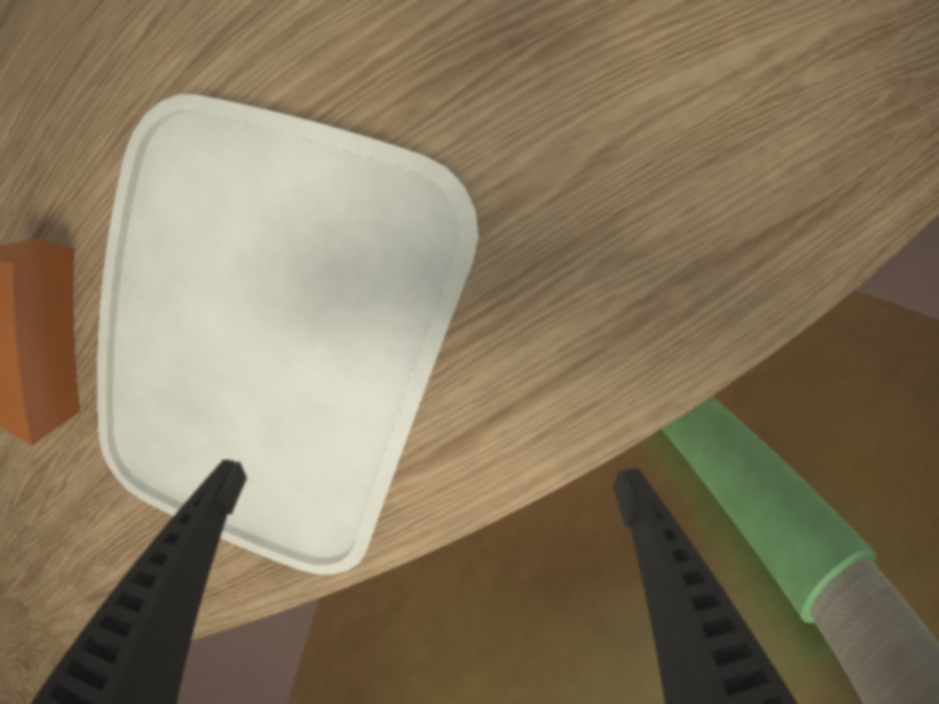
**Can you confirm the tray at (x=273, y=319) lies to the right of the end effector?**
No

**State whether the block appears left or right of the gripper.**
Left

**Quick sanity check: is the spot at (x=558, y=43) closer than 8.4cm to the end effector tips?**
No

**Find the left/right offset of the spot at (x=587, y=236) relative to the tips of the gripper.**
Right 6.8cm

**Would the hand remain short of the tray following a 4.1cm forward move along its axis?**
Yes

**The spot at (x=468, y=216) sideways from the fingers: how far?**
Right 1.3cm

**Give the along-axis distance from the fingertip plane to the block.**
6.9cm

